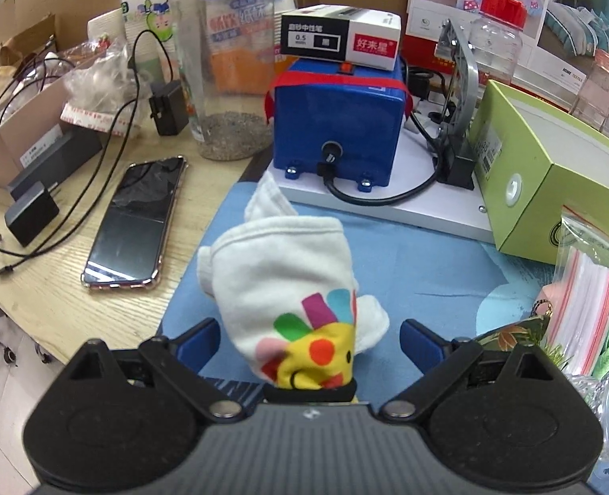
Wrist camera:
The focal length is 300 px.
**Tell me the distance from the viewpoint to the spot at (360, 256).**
Judging by eye, the spot at (360, 256) is 21.4 centimeters from the camera.

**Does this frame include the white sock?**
yes

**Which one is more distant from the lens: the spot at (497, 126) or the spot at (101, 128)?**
Seen from the camera, of the spot at (497, 126) and the spot at (101, 128) the further one is the spot at (101, 128).

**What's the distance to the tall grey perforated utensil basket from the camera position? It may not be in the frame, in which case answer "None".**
None

